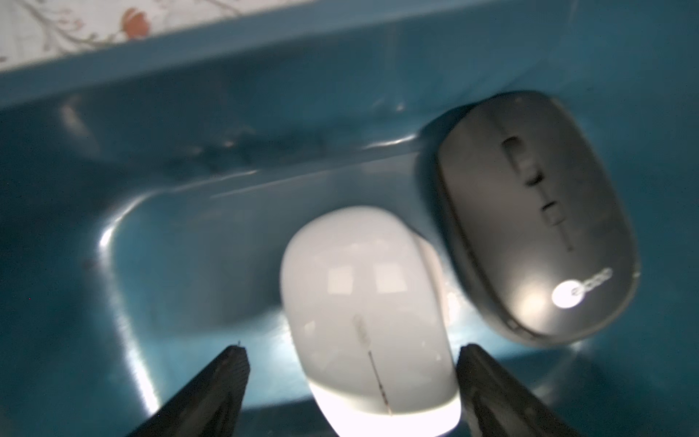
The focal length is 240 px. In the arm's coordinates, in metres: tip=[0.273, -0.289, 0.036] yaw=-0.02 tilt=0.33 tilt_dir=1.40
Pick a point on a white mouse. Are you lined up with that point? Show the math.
White mouse: at (363, 314)
Going straight down, the gripper lands at: (348, 356)
Gap right in the image ≈ 0.005 m
Gap up in the image ≈ 0.021 m
Image right, in the arm's axes = (cos(yaw), sin(yaw)) = (cos(-0.02), sin(-0.02)) = (1.000, -0.020)
Image up, in the arm's axes = (-sin(yaw), cos(yaw)) = (0.020, 1.000)
Move = gap right × image right + gap up × image up = 0.005 × (1.000, -0.020) + 0.021 × (0.020, 1.000) = (0.005, 0.021) m
Target = tip + move = (0.273, -0.289) + (0.005, 0.021) = (0.278, -0.268) m
Distance to move = √(0.005² + 0.021²) = 0.022 m
Lined up (within 0.02 m)? 0.022 ≥ 0.02, so no
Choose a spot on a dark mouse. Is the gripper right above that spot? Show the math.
Dark mouse: at (537, 227)
Going straight down, the gripper lands at: (348, 356)
Gap right in the image ≈ 0.065 m
Gap up in the image ≈ 0.047 m
Image right, in the arm's axes = (cos(yaw), sin(yaw)) = (cos(-0.02), sin(-0.02)) = (1.000, -0.020)
Image up, in the arm's axes = (-sin(yaw), cos(yaw)) = (0.020, 1.000)
Move = gap right × image right + gap up × image up = 0.065 × (1.000, -0.020) + 0.047 × (0.020, 1.000) = (0.066, 0.046) m
Target = tip + move = (0.273, -0.289) + (0.066, 0.046) = (0.339, -0.243) m
Distance to move = √(0.066² + 0.046²) = 0.080 m
Lined up (within 0.02 m)? 0.080 ≥ 0.02, so no
